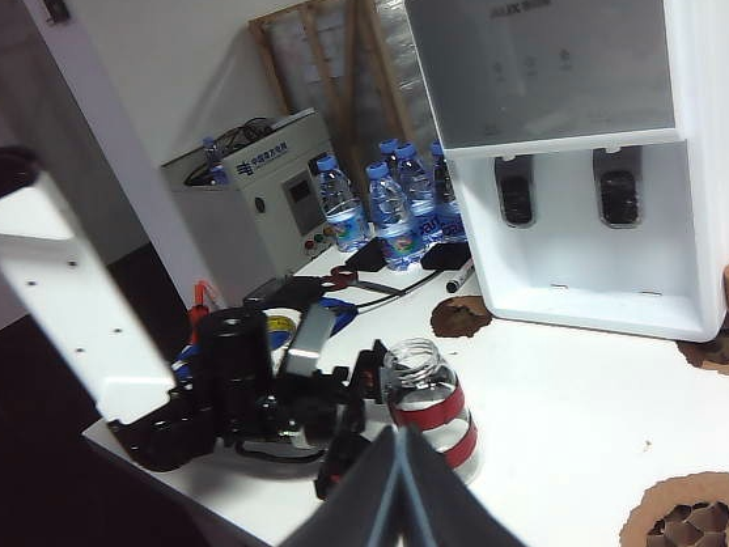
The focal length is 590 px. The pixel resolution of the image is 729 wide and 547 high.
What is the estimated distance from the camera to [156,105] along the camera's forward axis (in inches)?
87.93

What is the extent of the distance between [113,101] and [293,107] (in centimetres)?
73.3

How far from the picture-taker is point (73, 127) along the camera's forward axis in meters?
3.637

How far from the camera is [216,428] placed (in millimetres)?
532

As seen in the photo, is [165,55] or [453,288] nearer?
[453,288]

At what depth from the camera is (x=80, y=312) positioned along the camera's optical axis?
496 millimetres

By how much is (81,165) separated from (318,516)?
4058mm

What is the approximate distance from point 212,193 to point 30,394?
4.742ft

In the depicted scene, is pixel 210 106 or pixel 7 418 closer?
pixel 210 106

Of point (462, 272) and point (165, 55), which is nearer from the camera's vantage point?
point (462, 272)

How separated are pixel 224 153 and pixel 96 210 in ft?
6.759

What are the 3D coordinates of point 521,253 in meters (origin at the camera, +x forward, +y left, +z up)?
(0.688, -0.183, 0.024)

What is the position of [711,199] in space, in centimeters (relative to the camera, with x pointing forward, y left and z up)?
(49.5, -29.3, 6.2)

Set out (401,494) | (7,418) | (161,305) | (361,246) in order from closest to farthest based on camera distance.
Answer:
1. (401,494)
2. (361,246)
3. (7,418)
4. (161,305)

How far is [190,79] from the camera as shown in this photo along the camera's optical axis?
2.330 metres

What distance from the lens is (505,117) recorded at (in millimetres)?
547

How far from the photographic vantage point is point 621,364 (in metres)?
0.574

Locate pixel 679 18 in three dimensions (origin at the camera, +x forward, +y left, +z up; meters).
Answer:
(0.425, -0.227, 0.183)

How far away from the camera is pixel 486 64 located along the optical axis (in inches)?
20.92

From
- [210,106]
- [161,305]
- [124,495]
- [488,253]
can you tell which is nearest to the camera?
[488,253]

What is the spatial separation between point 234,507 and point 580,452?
32.9 centimetres

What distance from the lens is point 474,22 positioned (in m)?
0.518

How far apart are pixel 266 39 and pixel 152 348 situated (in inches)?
87.80
